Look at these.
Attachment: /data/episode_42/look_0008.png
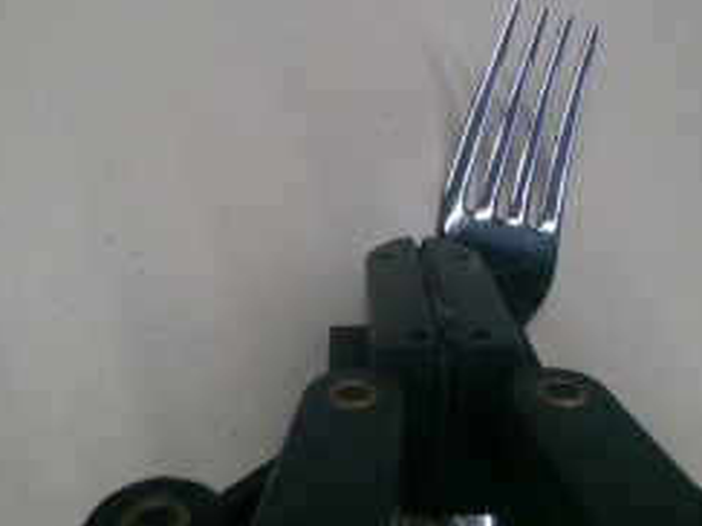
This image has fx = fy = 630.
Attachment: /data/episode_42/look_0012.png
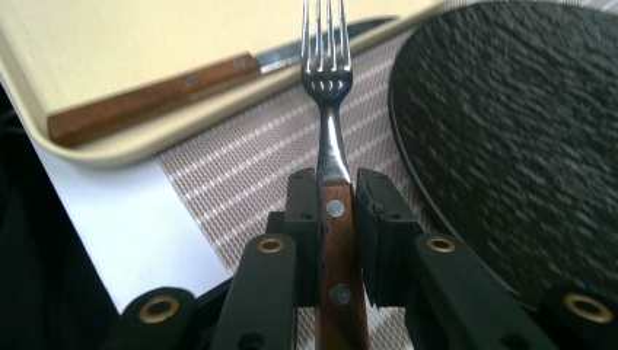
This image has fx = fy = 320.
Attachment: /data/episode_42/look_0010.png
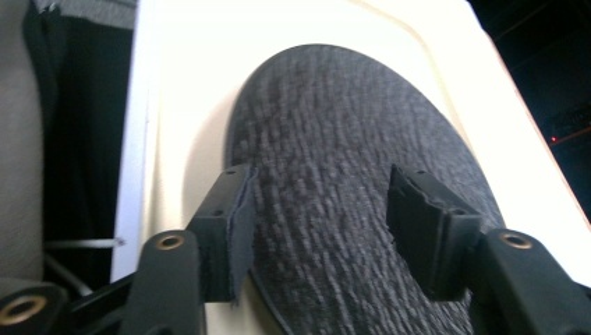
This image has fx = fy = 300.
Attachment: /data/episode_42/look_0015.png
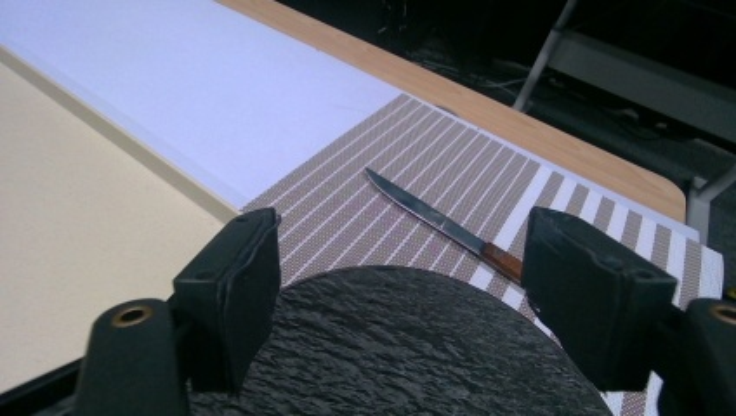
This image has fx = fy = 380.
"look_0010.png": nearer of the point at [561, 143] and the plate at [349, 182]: plate at [349, 182]
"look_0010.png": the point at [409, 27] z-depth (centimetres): 32.3
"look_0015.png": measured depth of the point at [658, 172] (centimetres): 151.2
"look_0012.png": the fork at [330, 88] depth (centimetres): 13.8
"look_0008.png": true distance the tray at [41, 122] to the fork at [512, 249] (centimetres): 9.2
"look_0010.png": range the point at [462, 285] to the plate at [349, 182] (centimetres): 10.5
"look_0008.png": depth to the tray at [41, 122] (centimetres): 12.1
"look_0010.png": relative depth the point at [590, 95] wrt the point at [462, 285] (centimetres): 104.4
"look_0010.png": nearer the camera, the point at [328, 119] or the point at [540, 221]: point at [328, 119]
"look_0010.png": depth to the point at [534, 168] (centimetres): 36.4
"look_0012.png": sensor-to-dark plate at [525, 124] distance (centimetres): 16.0
